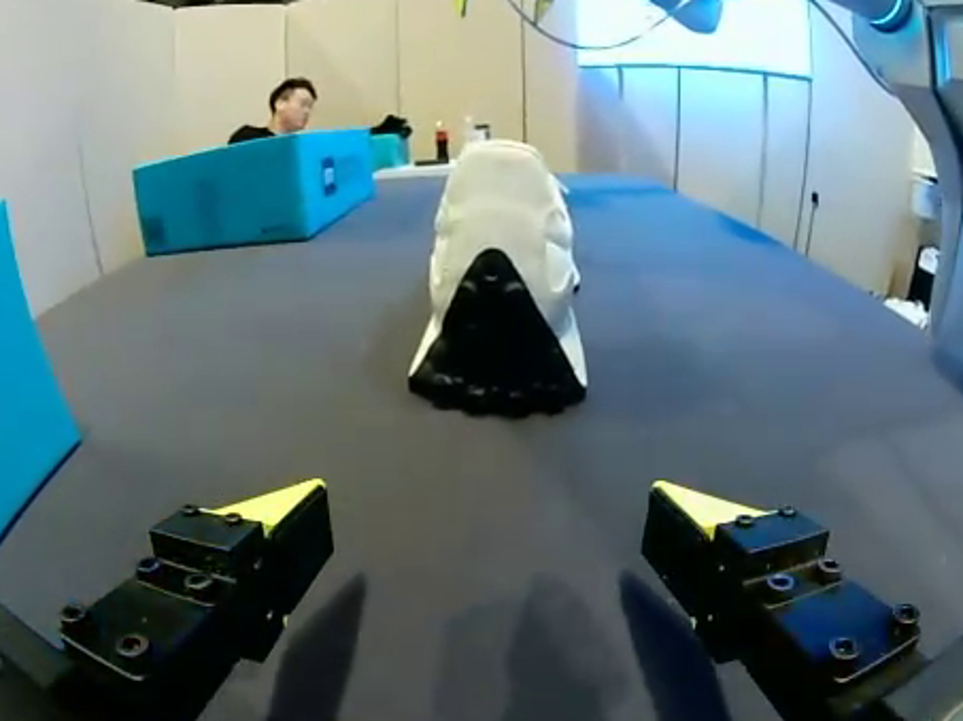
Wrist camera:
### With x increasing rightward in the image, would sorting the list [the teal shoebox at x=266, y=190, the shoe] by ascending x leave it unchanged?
Yes.

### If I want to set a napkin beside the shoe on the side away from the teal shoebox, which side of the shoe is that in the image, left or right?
Right.

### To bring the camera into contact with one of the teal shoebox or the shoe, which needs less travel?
The shoe.

